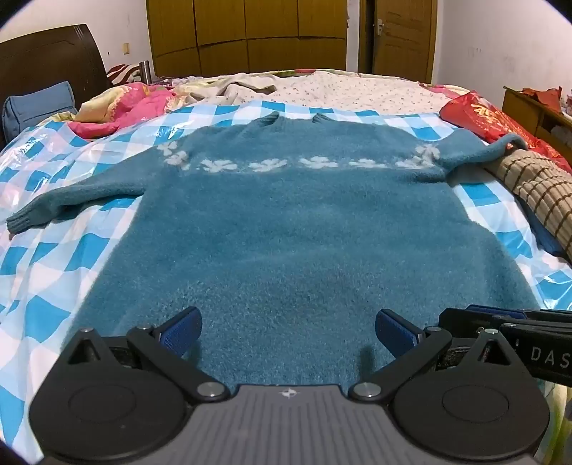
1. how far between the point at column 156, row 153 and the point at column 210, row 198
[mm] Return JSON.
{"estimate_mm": 190}
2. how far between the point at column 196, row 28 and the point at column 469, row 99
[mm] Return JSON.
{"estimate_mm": 2043}
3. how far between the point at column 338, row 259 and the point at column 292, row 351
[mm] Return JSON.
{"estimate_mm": 83}
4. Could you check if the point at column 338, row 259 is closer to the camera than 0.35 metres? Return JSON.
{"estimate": true}
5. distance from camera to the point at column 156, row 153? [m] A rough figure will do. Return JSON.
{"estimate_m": 0.39}
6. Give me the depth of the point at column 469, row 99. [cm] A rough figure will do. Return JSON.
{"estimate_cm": 58}
